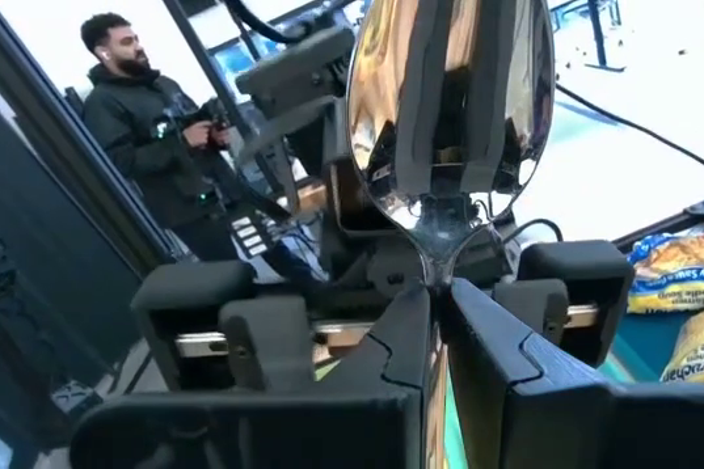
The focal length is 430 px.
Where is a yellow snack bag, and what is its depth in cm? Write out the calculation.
Location: (684, 263)
Edge pixels: (677, 234), (691, 309)
Apparent span = √((691 - 677)² + (309 - 234)²) = 76 px
Real span ≈ 9.0 cm
Depth = focal length × real span / apparent span = 430 × 9.0 / 76 = 50.9 cm
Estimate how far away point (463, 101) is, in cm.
9.3
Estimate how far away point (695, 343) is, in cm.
40.6
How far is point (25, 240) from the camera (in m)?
2.417
